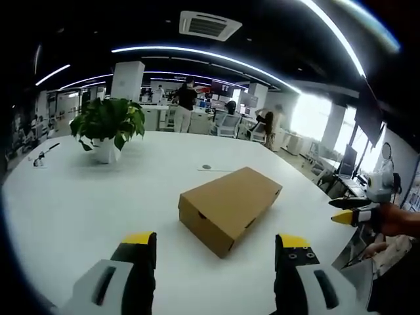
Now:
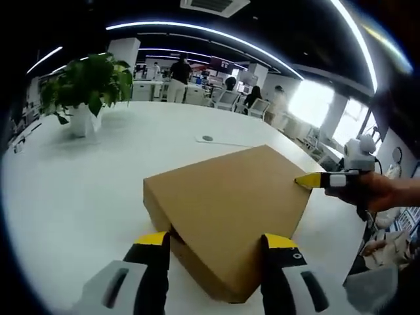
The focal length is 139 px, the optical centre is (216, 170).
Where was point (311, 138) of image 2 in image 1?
[313, 153]
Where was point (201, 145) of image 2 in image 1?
[201, 172]
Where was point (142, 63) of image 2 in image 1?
[148, 86]
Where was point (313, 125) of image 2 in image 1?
[314, 139]
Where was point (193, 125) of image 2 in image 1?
[195, 154]
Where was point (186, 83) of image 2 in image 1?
[191, 109]
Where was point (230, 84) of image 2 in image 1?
[230, 108]
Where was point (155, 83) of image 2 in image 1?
[161, 108]
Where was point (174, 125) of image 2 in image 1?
[180, 156]
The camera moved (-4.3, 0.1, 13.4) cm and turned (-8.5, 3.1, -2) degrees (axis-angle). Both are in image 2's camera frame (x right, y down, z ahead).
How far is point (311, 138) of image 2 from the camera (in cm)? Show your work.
Same point in image 1: (313, 153)
Lens distortion: too large to triangulate
Estimated depth: about 326.0 cm
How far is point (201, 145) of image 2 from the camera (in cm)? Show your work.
Same point in image 1: (201, 172)
Lens distortion: small
With the camera's turn undone = (201, 172) rotated by (8.5, -3.1, 2) degrees = (193, 151)
Parallax in x = 193 - 201 = -8 px, too small to triangulate
Estimated depth: about 44.2 cm
